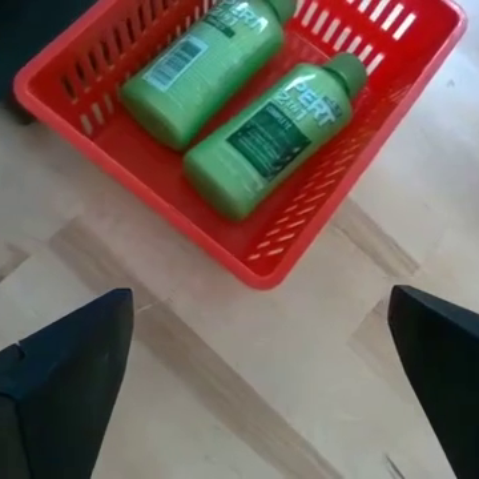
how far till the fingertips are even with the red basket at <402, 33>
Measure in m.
0.128 meters.

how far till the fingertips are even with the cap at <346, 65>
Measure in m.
0.125 meters.

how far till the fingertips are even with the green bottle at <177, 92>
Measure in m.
0.097 meters.

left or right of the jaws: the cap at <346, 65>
Right.

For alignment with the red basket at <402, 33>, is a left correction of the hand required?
Nope.

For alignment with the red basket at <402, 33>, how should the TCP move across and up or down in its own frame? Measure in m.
Right by 0.070 meters and up by 0.074 meters.

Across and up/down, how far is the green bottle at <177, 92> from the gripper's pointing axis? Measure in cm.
Left by 3.2 centimeters and up by 4.9 centimeters.

